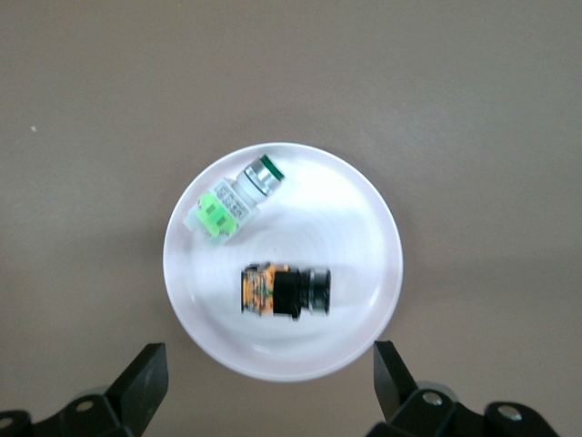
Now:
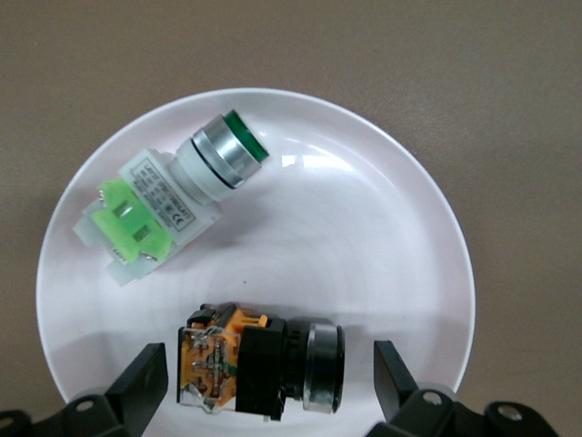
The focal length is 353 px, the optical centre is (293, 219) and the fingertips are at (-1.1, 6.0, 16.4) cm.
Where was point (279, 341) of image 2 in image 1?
[295, 277]
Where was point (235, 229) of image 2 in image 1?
[269, 219]
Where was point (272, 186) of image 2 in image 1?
[288, 194]
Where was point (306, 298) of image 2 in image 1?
[310, 256]
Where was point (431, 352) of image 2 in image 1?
[381, 284]
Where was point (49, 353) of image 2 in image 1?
[170, 291]
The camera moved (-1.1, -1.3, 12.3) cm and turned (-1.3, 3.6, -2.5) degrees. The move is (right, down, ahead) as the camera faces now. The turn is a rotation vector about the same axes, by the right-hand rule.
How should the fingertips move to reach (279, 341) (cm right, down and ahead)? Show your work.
Same point in image 1: (295, 277)
Lens distortion: small
With the camera's turn undone = (295, 277) rotated by (1.3, -3.6, 2.5) degrees = (270, 268)
Shift in y = 268 − 341 = -73 px
Pixels from centre = 268 − 219 = 49 px
Depth = (focal length × move down − pixels from centre × move ahead) / shift = (353 × (-1.3) − 49 × 12.3) / (-73) = (-458.9 − 602.7) / (-73) = -1061.6 / (-73) = 14.5 cm
Right of the camera = (x − centre x) × depth / focal length = (279 − 293) × 14.5 / 353 = -0.6 cm
Down from the camera = (y − centre y) × depth / focal length = (341 − 219) × 14.5 / 353 = 5.0 cm
From the fingertips = (right, down, depth) − fingertips = (-0.6, 5.0, 14.5) − (-1.1, 6.0, 16.4) = (0.5, -1.0, -1.9) cm
Would closing now pinch that exact spot? maybe
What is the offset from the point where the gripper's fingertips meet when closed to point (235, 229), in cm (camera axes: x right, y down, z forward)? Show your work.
Same point in image 1: (269, 219)
Lens distortion: small
With the camera's turn undone = (269, 219) rotated by (1.3, -3.6, 2.5) degrees = (247, 209)
Shift in y = 209 − 229 = -20 px
Pixels from centre = 209 − 219 = -10 px
Depth = (focal length × move down − pixels from centre × move ahead) / shift = (353 × (-1.3) − (-10) × 12.3) / (-20) = (-458.9 − (-123)) / (-20) = -335.9 / (-20) = 16.8 cm
Right of the camera = (x − centre x) × depth / focal length = (235 − 293) × 16.8 / 353 = -2.8 cm
Down from the camera = (y − centre y) × depth / focal length = (229 − 219) × 16.8 / 353 = 0.5 cm
From the fingertips = (right, down, depth) − fingertips = (-2.8, 0.5, 16.8) − (-1.1, 6.0, 16.4) = (-1.7, -5.5, 0.4) cm
Would closing now pinch that exact spot? no
